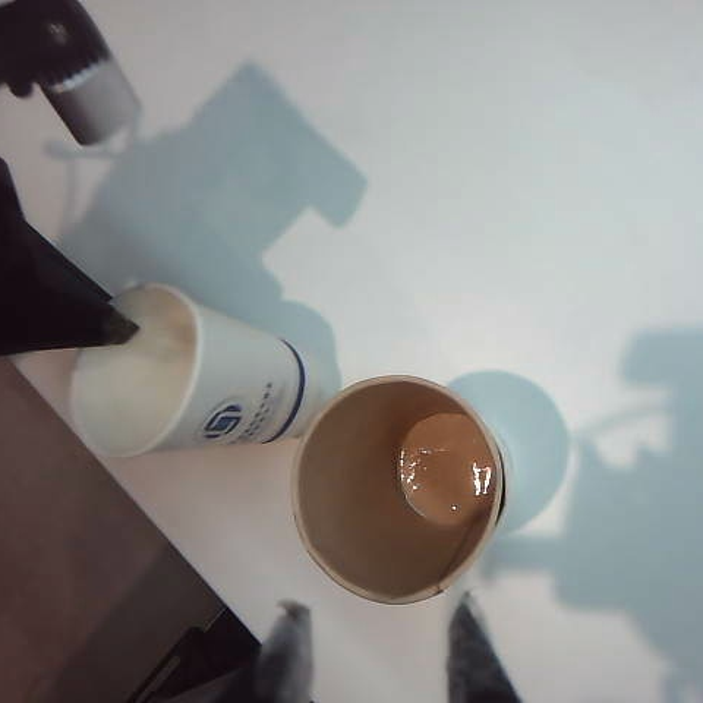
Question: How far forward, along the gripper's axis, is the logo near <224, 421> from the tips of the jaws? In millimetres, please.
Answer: 158

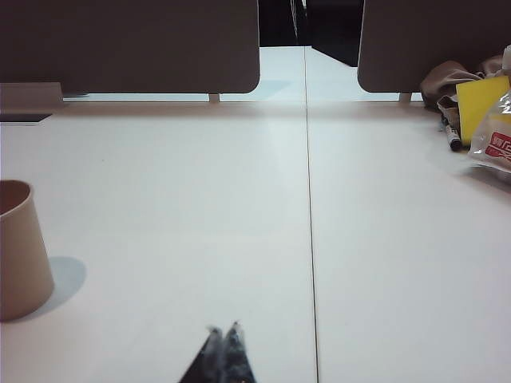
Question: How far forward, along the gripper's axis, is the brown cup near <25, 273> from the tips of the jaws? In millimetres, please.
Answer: 137

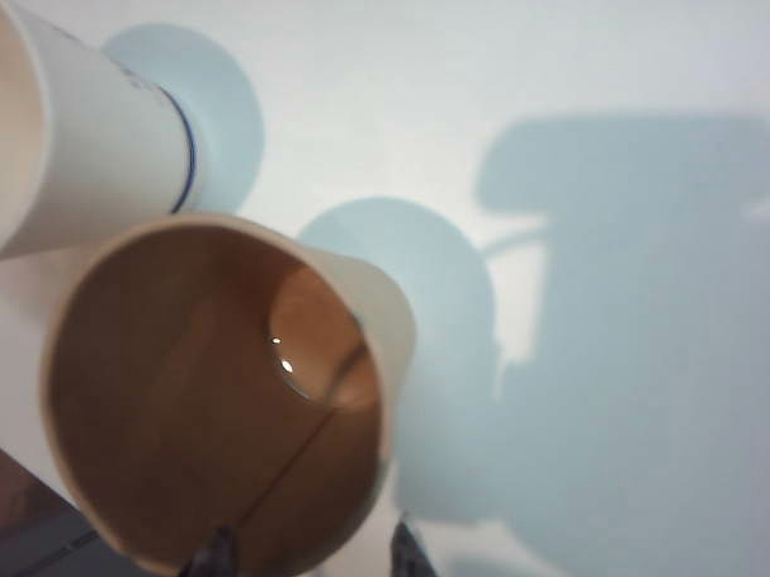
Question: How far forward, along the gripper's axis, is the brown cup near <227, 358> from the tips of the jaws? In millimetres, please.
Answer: 79

